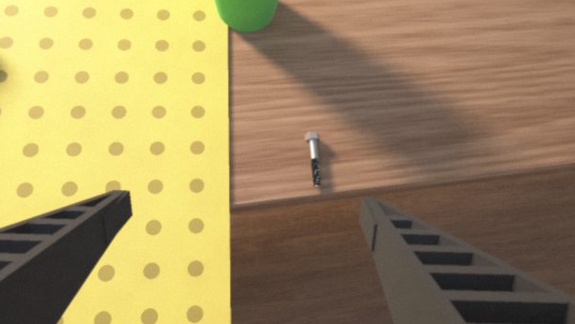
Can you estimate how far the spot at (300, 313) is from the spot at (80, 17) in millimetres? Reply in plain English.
The spot at (80, 17) and the spot at (300, 313) are 1037 mm apart.
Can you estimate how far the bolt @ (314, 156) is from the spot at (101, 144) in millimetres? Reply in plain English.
The spot at (101, 144) and the bolt @ (314, 156) are 146 mm apart.
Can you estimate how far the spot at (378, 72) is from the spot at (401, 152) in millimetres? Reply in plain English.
The spot at (401, 152) and the spot at (378, 72) are 67 mm apart.
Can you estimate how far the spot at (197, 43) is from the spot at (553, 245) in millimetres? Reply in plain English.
The spot at (553, 245) and the spot at (197, 43) are 1447 mm apart.
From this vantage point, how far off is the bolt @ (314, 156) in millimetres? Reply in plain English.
The camera sees the bolt @ (314, 156) at a depth of 264 mm.
